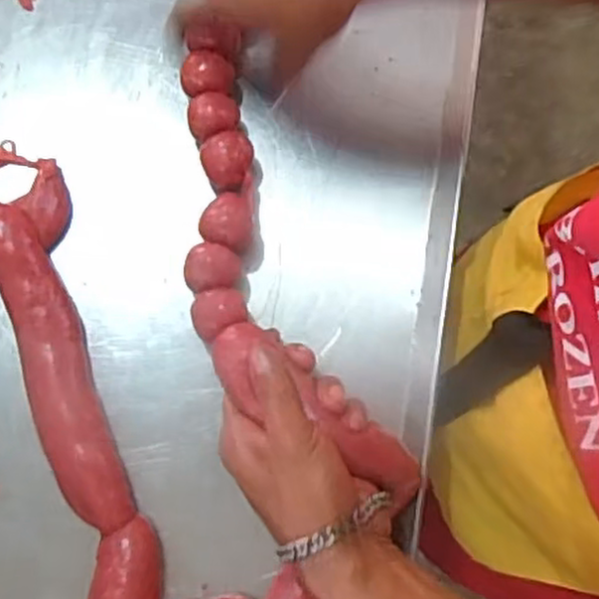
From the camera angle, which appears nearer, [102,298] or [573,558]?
[573,558]

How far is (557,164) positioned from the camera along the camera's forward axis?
134.6cm

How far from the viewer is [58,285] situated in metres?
0.457

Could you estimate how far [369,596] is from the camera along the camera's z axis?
0.360 metres

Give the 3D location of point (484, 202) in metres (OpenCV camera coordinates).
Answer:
(0.341, -0.181, 1.380)

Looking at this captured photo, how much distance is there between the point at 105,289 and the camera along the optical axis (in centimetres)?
47.6

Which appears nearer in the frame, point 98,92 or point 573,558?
point 573,558

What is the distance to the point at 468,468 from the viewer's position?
0.498 meters

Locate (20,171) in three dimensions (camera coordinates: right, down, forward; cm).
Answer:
(-18.9, -8.7, 48.5)

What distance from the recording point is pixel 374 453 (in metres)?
0.417

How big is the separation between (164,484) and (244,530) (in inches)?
2.24

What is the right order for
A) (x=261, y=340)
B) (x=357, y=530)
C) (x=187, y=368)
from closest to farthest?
(x=357, y=530) → (x=261, y=340) → (x=187, y=368)

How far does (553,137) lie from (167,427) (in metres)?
1.102

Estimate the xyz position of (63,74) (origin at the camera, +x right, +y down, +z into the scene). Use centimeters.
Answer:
(-16.6, -15.7, 50.3)

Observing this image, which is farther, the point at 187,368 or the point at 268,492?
the point at 187,368

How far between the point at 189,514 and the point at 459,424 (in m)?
0.183

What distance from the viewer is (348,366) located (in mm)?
470

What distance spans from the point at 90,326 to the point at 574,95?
3.688 ft

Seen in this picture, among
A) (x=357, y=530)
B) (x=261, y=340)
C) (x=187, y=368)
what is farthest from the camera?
(x=187, y=368)

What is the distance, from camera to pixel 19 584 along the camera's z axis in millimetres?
437

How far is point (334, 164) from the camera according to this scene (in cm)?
50.7

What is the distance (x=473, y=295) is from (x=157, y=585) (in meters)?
0.273

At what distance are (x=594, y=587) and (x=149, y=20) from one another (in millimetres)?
454
